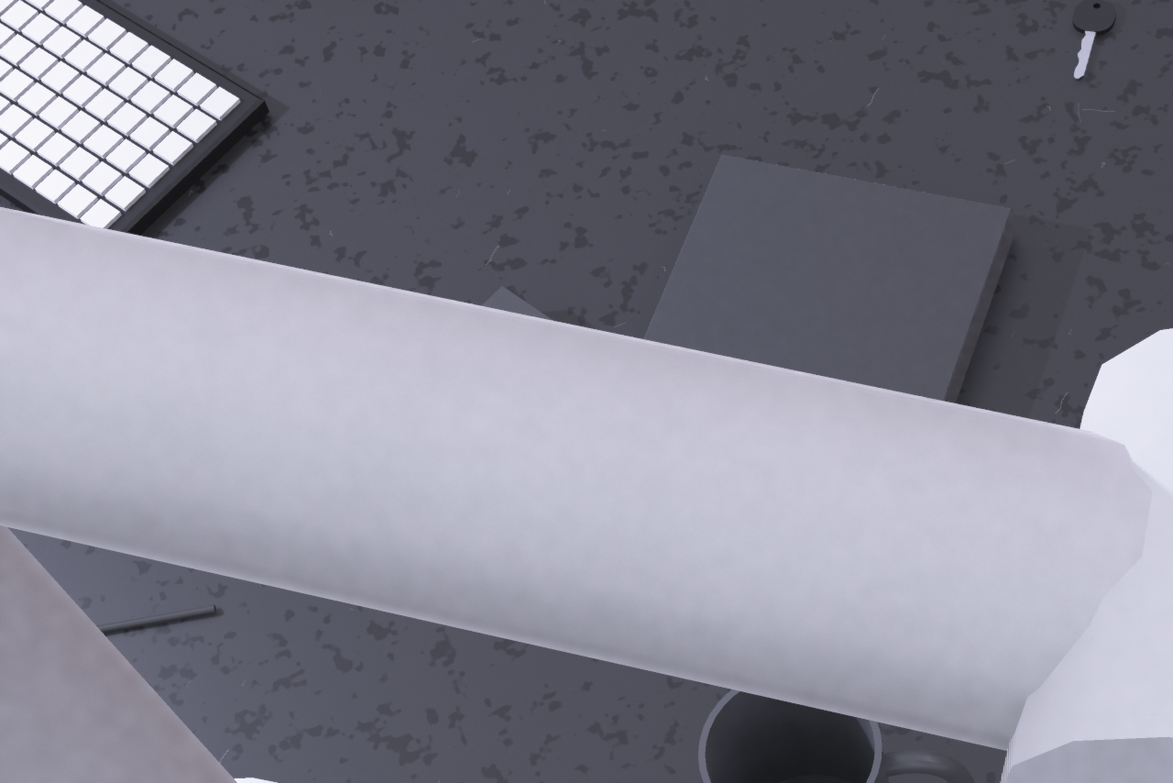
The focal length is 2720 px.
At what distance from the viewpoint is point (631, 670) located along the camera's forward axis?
1.298m

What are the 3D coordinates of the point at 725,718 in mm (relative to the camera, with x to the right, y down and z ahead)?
(60, 141, 1172)

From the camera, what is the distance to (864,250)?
1383mm

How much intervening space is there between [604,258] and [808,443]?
81.2 cm

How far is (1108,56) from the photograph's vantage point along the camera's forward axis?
1458 mm

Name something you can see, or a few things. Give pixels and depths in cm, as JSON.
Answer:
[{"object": "key", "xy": [1090, 27], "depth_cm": 146.6}]

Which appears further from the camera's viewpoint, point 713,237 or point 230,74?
point 230,74

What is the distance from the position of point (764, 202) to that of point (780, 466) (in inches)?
31.22

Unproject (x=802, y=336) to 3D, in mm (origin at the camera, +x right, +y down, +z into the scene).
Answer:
(108, -28, 1360)

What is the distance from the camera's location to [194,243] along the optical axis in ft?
4.893

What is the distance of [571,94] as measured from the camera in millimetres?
1506

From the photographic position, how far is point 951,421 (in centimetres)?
64.1

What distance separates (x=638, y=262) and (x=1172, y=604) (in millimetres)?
846

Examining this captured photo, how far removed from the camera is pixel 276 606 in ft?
4.433

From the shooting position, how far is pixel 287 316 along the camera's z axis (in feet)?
2.142

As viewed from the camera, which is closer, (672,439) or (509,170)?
(672,439)

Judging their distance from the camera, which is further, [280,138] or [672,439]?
[280,138]
